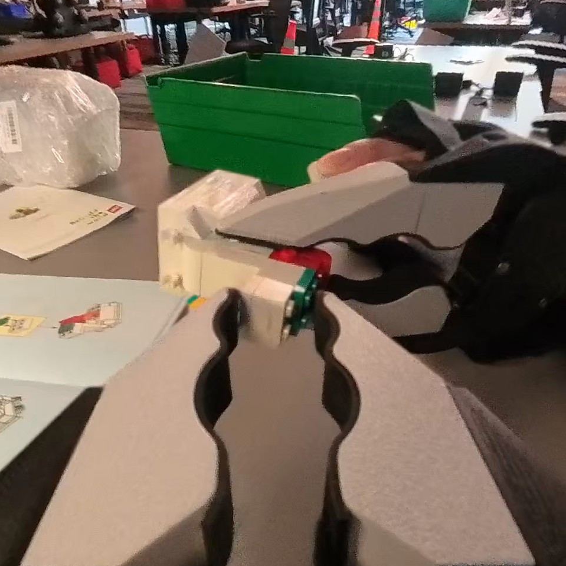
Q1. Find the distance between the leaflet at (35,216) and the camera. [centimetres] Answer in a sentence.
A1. The distance between the lens and the leaflet at (35,216) is 50.1 cm.

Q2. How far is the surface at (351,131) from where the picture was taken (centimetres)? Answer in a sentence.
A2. Seen from the camera, the surface at (351,131) lies at a depth of 47.8 cm.

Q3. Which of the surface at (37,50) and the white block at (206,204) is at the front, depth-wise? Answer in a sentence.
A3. Of the surface at (37,50) and the white block at (206,204), nearest the camera position is the white block at (206,204).

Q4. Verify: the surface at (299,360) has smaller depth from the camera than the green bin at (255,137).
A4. yes

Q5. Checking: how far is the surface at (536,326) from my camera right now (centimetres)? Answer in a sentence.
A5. The range from the camera to the surface at (536,326) is 29.9 cm.

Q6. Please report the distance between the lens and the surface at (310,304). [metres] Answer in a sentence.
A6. The distance between the lens and the surface at (310,304) is 0.145 m.

